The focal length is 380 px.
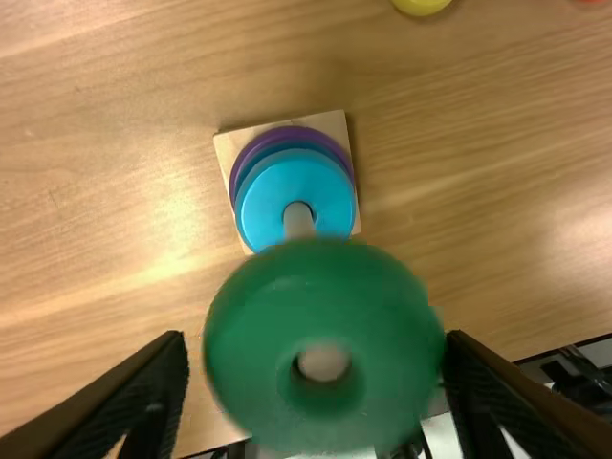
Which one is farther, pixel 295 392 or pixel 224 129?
pixel 224 129

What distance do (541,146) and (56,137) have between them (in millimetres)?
336

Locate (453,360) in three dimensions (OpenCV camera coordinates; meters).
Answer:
(0.030, 0.027, 0.076)

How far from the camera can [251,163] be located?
7.96 inches

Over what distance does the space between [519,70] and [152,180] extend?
262 mm

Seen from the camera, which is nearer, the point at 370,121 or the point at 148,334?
the point at 370,121

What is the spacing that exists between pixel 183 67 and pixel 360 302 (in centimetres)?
21.3

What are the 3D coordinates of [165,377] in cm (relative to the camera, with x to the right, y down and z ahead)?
(-2.7, 2.8, 7.0)

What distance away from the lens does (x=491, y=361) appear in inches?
2.75

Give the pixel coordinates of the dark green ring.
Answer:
[323,336]

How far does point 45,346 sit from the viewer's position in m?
0.288

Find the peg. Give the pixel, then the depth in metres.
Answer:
[297,219], 0.169 metres

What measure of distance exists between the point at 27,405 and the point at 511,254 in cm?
41.5

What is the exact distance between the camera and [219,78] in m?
0.237

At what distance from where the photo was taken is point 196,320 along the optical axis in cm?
29.4

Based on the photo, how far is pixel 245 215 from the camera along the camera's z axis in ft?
0.609

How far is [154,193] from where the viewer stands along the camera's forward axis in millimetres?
257

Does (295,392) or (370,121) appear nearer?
(295,392)

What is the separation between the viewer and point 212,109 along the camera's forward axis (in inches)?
9.55
